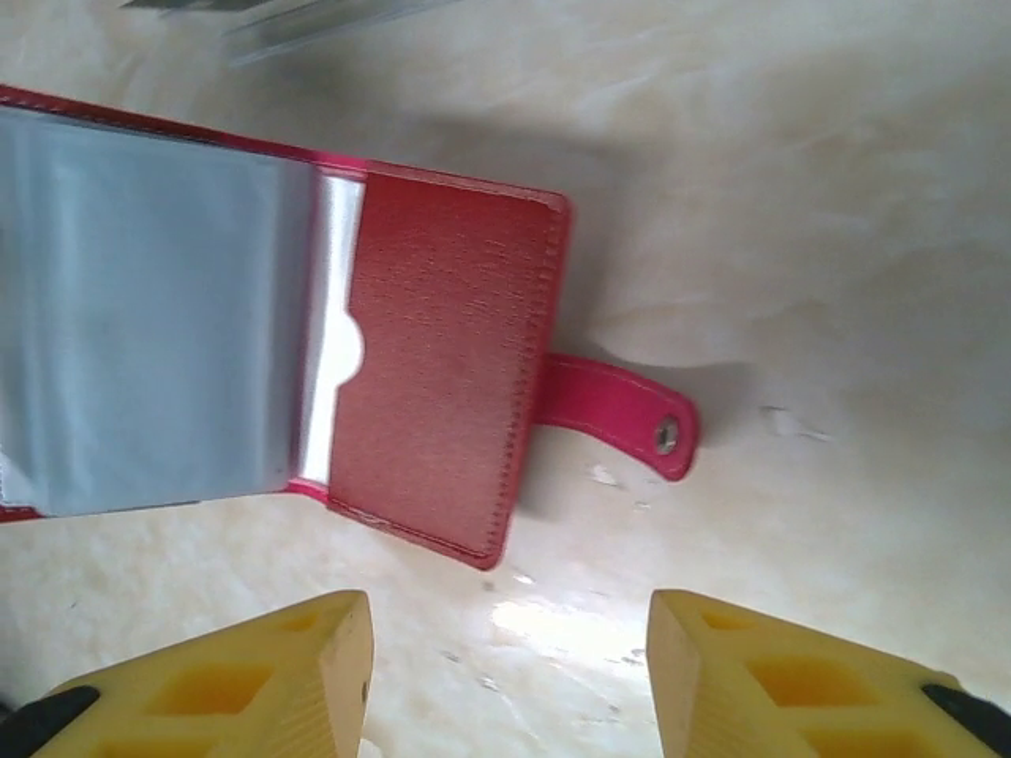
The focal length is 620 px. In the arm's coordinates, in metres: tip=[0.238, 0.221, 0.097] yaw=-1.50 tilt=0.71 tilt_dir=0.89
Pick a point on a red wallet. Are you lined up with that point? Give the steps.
Red wallet: pixel (454, 283)
Where the gripper would land if lowered vertically: (683, 518)
Offset right in the image ≈ -0.047 m
Offset up in the image ≈ 0.061 m
Image right, in the arm's axes = (cos(yaw), sin(yaw)) = (cos(-1.50), sin(-1.50)) = (0.071, -0.997)
Image up, in the arm's axes = (-sin(yaw), cos(yaw)) = (0.997, 0.071)
Move = offset right × image right + offset up × image up = -0.047 × (0.071, -0.997) + 0.061 × (0.997, 0.071) = (0.057, 0.051) m
Target = tip + move = (0.238, 0.221) + (0.057, 0.051) = (0.295, 0.272) m
Length of the move = √(0.057² + 0.051²) = 0.076 m
Lined up (within 0.02 m)? 0.076 ≥ 0.02, so no
